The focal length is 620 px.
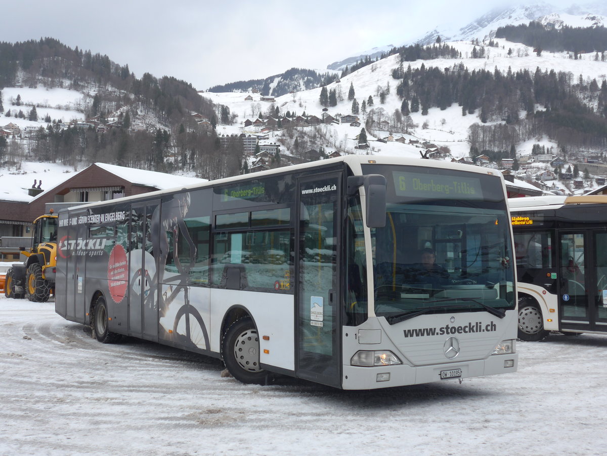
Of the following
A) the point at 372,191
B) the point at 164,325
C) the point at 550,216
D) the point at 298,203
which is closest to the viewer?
the point at 372,191

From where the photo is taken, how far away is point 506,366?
7.59m

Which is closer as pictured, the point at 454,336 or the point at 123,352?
the point at 454,336

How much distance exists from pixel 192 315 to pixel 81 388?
1908 millimetres

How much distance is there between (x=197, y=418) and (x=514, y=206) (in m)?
9.56

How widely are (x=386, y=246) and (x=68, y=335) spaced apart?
9.98 m

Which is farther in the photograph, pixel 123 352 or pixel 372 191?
pixel 123 352

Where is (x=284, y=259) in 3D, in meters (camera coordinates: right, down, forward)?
(-0.24, 0.38, 7.52)

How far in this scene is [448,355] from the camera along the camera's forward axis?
279 inches

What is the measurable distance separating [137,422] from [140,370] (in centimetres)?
328

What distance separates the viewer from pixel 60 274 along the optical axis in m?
14.9

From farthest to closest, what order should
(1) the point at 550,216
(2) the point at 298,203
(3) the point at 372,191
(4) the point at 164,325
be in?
(1) the point at 550,216
(4) the point at 164,325
(2) the point at 298,203
(3) the point at 372,191

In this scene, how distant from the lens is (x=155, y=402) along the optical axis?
739cm

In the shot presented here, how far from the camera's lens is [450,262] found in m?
7.07

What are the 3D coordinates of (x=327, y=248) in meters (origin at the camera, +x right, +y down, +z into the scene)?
(0.27, 0.22, 6.91)

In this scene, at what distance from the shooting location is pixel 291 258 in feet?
24.3

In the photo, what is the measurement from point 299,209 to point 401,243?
1.35 metres

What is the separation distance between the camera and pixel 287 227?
24.7 feet

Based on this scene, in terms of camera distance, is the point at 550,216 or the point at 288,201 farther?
the point at 550,216

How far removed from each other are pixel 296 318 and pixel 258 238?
129cm

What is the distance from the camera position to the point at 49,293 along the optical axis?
24.2 metres

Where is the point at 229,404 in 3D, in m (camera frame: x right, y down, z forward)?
(-0.86, 2.07, 7.23)

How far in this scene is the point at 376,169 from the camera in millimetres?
6934
